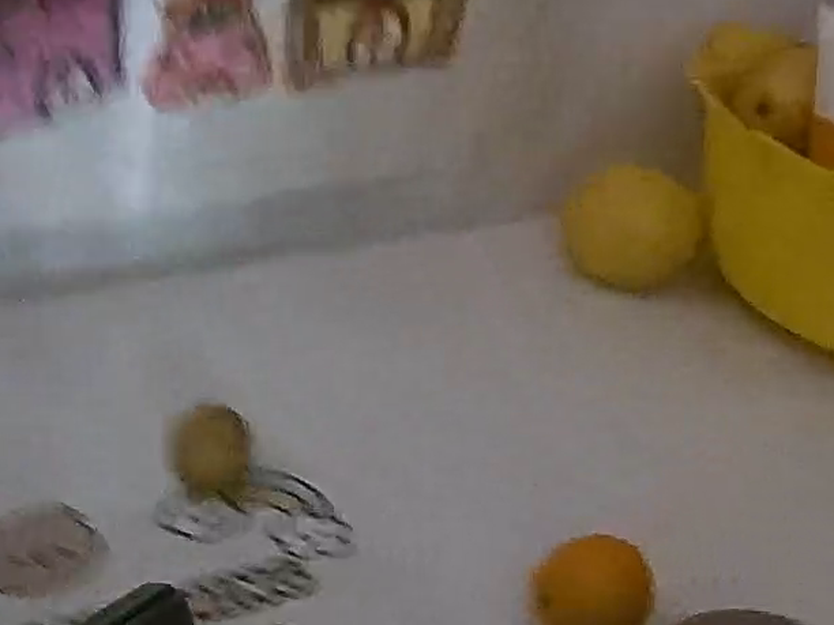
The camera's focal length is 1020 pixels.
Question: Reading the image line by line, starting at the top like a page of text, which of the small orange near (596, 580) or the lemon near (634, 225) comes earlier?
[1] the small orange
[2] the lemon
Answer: [2]

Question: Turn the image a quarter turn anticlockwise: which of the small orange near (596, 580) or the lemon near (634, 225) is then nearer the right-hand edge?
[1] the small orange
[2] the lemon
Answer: [1]

